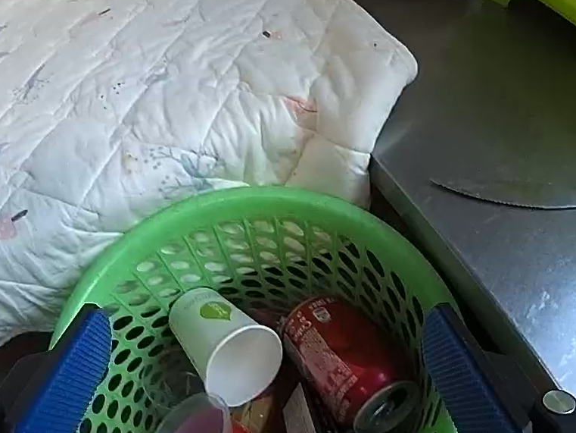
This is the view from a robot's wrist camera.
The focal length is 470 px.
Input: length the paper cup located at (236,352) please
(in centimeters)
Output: 10.0cm
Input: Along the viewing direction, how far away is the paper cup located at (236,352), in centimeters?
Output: 32.2cm
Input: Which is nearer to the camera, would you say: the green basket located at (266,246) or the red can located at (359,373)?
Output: the red can
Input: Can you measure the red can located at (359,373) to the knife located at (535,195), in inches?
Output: 6.5in
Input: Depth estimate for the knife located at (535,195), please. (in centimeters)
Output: 26.3cm
